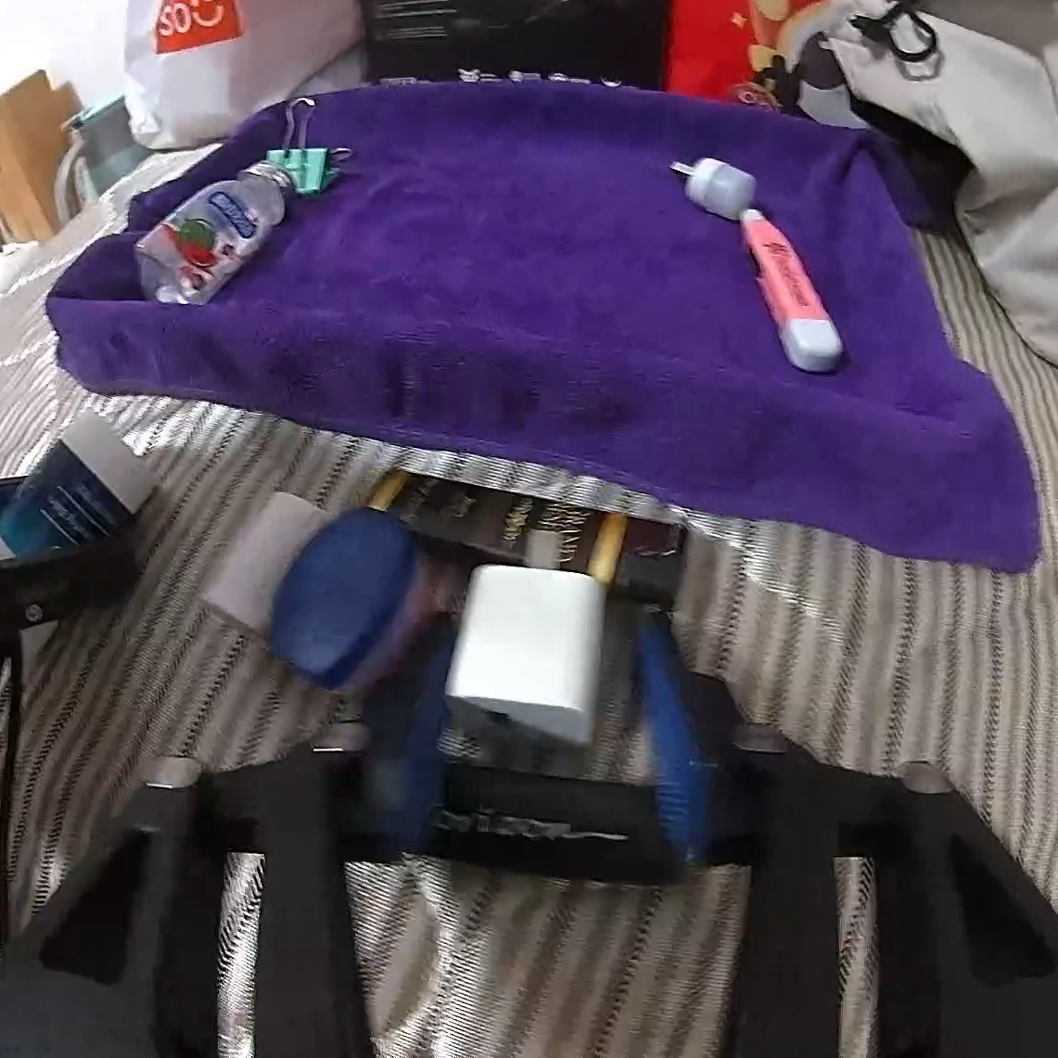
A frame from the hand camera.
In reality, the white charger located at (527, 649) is 0.026 m wide.
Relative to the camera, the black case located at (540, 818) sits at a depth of 0.093 m.
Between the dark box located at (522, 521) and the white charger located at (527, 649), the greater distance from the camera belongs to the dark box.
